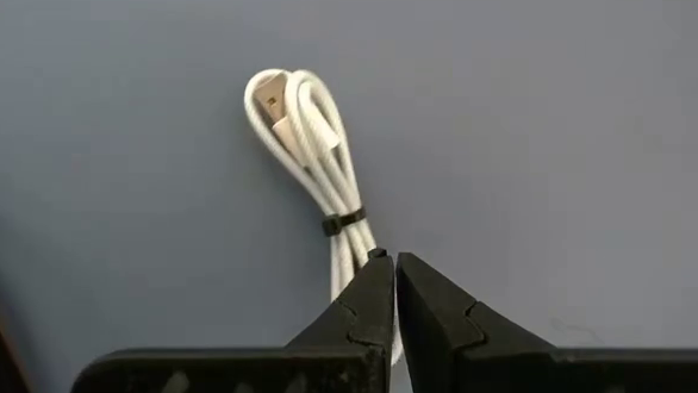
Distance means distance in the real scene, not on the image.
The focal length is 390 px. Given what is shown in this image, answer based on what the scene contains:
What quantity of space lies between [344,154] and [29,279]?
0.456ft

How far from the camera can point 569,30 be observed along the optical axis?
0.18 metres

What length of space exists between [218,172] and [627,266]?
20.9 centimetres

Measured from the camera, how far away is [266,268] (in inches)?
6.83

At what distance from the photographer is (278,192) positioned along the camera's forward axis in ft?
0.56

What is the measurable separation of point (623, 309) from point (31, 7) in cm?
30.5

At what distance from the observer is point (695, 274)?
200mm

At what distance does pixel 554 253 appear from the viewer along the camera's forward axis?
18.9 centimetres

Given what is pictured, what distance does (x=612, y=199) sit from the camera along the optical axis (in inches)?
7.52

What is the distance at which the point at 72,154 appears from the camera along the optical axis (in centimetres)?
16.1

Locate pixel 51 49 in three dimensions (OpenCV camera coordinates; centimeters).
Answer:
(-12.0, -5.9, 15.8)

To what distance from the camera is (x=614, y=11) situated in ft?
0.60

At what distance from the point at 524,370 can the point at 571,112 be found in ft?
0.59

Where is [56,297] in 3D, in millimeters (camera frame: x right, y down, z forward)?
(-122, 42, 163)

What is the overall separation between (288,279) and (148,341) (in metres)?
0.07

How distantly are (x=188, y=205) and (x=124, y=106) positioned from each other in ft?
0.16

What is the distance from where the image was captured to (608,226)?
192mm

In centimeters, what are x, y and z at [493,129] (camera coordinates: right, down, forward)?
(6.9, -3.2, 18.2)
